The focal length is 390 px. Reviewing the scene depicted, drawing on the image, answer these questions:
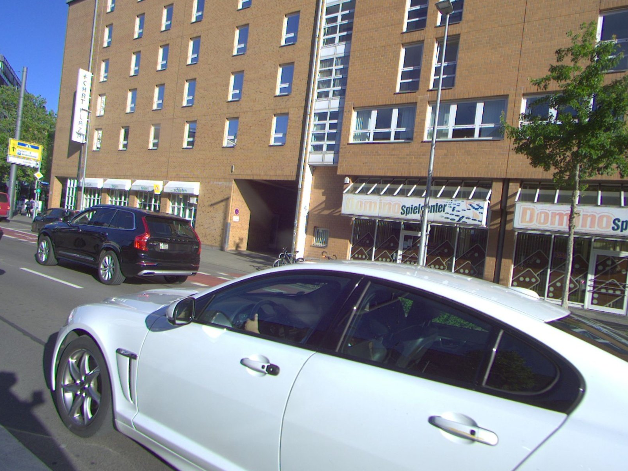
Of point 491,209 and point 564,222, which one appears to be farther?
point 491,209

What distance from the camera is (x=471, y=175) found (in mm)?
16058

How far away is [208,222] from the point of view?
24964 millimetres

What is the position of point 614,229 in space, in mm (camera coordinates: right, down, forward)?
(10303, -218, 12772)

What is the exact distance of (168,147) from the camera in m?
27.7

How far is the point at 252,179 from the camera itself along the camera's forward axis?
23061 mm

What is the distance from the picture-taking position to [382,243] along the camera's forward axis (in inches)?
755

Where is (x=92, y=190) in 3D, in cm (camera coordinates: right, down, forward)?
(-1849, -363, 3345)

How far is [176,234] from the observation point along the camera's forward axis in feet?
33.3

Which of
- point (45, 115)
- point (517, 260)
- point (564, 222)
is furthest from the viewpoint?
point (45, 115)

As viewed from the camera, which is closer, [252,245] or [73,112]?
[252,245]

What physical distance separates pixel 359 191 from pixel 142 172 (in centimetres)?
1823

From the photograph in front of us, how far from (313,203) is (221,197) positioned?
6.47m

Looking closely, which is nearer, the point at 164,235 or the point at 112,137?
the point at 164,235

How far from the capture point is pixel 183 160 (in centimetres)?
2671

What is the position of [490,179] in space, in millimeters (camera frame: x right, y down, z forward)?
(7402, -2265, 15969)

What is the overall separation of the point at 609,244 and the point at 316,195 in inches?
526

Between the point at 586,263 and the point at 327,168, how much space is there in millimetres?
12604

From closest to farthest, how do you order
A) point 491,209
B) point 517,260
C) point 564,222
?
point 564,222 → point 491,209 → point 517,260

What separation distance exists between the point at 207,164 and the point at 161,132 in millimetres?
5616

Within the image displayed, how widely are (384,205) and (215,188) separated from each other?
11915 millimetres

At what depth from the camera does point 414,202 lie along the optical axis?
1686 cm

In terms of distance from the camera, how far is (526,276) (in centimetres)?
1541
